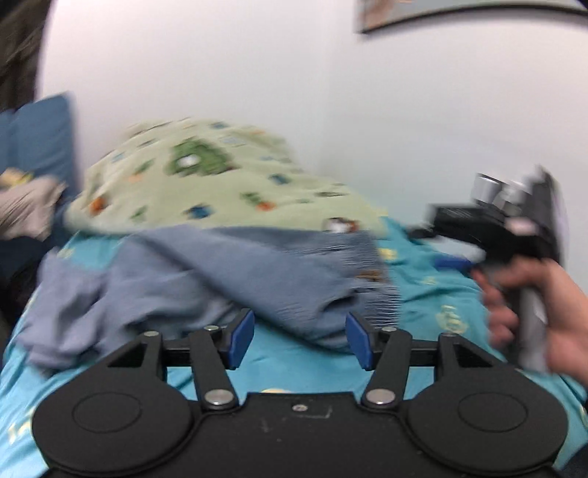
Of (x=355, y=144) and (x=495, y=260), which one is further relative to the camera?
(x=355, y=144)

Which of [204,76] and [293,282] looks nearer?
[293,282]

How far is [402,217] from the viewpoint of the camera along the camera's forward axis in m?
0.87

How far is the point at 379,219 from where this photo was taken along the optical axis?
2.264 ft

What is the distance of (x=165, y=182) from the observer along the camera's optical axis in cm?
61.5

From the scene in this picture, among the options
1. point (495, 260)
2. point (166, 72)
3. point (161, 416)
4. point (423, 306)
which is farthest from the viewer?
point (166, 72)

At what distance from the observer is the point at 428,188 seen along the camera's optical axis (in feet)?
2.45

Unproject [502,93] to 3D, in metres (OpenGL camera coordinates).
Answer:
(0.485, 0.383, -0.440)

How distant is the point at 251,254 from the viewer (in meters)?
0.38

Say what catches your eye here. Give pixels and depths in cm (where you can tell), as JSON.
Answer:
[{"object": "teal bed sheet", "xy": [434, 294], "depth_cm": 49.5}, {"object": "pale green cartoon-print blanket", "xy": [206, 183], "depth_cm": 64.7}, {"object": "blue cushion", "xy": [40, 139]}]

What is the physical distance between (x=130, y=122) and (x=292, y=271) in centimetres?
107.9

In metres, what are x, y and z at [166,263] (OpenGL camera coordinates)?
(-0.202, -0.017, -0.374)

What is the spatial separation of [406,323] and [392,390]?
385 mm

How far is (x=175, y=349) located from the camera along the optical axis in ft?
0.29

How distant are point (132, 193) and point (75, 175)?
2.214 ft

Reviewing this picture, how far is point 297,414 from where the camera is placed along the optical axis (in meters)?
0.05

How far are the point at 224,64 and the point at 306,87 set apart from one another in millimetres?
408

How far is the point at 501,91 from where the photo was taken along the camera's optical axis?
0.44 metres
